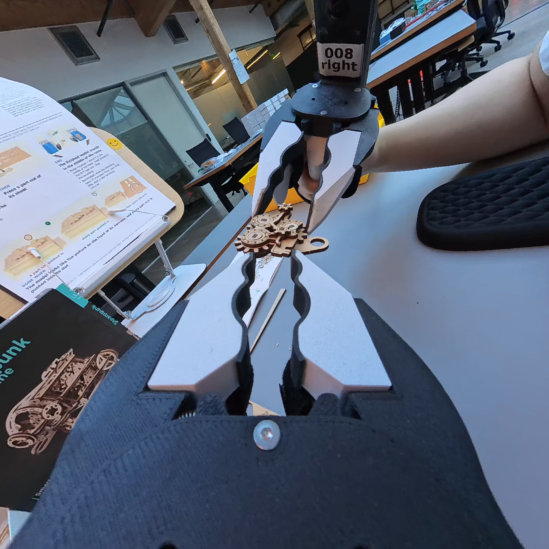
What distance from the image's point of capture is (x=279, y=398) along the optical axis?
0.219 meters

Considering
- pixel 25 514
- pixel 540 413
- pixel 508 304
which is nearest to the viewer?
pixel 540 413

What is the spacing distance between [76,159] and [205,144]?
305.7 centimetres

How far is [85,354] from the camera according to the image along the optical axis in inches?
11.65

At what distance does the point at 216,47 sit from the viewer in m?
3.778

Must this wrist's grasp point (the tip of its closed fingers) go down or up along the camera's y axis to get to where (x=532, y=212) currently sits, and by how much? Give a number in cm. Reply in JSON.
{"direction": "up", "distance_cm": 4.2}

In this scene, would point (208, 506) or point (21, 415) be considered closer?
point (208, 506)

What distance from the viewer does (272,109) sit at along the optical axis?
2.907m

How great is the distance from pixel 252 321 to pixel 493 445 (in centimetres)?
24.7

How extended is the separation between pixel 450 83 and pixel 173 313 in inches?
149.73

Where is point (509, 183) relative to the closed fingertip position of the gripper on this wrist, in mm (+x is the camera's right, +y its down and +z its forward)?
(253, -84, 94)

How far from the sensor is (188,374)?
0.218 ft

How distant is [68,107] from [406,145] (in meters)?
4.933

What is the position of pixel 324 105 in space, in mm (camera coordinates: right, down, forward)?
(45, -153, 208)

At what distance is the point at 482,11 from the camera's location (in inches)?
80.30

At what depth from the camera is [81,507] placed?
0.041 meters

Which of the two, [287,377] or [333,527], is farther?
[287,377]

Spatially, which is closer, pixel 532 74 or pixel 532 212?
pixel 532 212

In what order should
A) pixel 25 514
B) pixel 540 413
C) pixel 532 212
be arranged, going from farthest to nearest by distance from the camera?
pixel 25 514, pixel 532 212, pixel 540 413

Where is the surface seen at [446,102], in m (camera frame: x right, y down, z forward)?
(0.210, -0.210, 0.282)

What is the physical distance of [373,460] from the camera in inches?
1.82

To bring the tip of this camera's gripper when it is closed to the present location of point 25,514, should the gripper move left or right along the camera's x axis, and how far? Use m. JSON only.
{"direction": "left", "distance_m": 0.266}

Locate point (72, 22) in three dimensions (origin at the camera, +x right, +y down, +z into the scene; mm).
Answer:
(-2887, -3598, 3287)

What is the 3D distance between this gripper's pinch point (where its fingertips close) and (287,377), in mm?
140

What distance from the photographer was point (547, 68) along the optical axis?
228 millimetres

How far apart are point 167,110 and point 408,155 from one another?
18.220 feet

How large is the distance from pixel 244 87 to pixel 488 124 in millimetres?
4984
